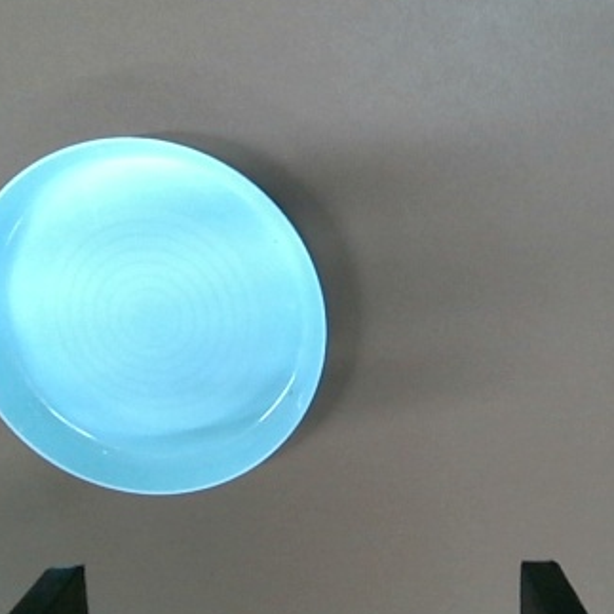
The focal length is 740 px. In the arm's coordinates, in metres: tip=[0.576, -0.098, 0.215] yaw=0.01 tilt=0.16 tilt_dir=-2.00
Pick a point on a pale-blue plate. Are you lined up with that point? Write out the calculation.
Pale-blue plate: pixel (143, 314)
Spot straight below the gripper: (355, 314)
Offset right in the picture ≈ -0.112 m
Offset up in the picture ≈ -0.001 m
Picture right, in the arm's axes = (cos(yaw), sin(yaw)) = (cos(0.01), sin(0.01)) = (1.000, 0.010)
Picture up, in the arm's axes = (-sin(yaw), cos(yaw)) = (-0.010, 1.000)
Move = offset right * picture right + offset up * picture up = -0.112 * (1.000, 0.010) + (-0.001) * (-0.010, 1.000) = (-0.112, -0.002) m
Goal = tip + move = (0.576, -0.098) + (-0.112, -0.002) = (0.464, -0.100) m
Length of the move = sqrt((-0.112)^2 + (-0.002)^2) = 0.112 m
Lined up (within 0.02 m)? 0.112 >= 0.02, so no
